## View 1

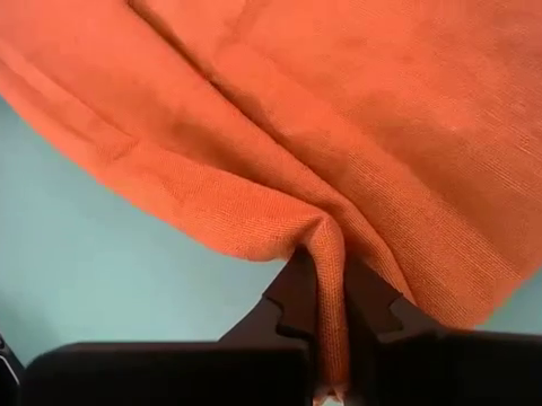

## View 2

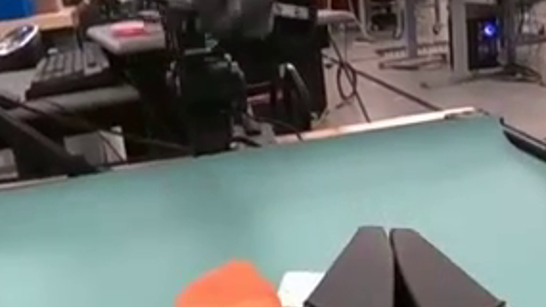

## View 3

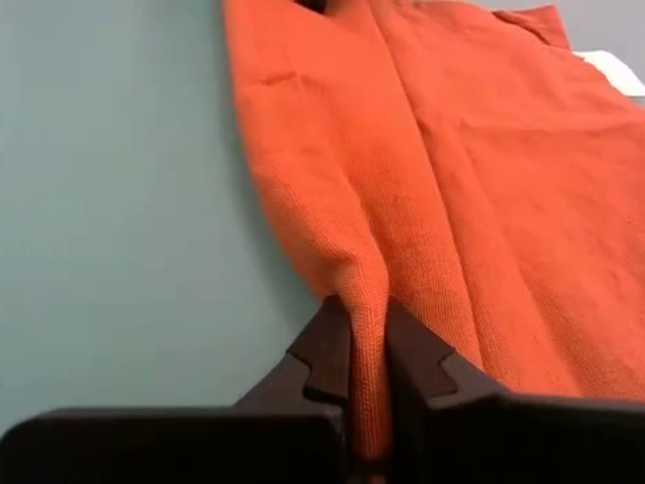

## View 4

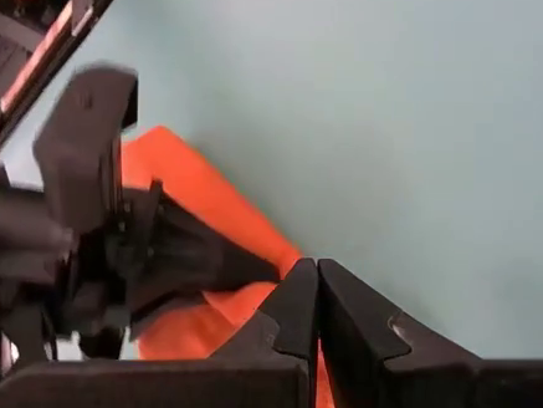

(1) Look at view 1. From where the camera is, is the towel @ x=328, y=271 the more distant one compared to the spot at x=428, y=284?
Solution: No
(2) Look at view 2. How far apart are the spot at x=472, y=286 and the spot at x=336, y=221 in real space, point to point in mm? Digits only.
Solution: 546
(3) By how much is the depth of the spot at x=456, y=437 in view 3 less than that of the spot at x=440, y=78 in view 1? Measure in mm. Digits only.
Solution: 63
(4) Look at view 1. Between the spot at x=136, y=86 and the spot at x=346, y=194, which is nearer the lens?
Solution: spot at x=346, y=194
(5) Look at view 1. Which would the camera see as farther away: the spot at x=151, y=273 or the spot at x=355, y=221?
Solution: spot at x=151, y=273
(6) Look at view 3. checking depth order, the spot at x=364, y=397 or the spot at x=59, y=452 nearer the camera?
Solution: spot at x=59, y=452
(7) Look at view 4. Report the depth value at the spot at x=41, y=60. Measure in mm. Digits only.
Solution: 627
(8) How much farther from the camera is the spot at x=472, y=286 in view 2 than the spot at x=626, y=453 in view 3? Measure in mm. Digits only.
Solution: 44
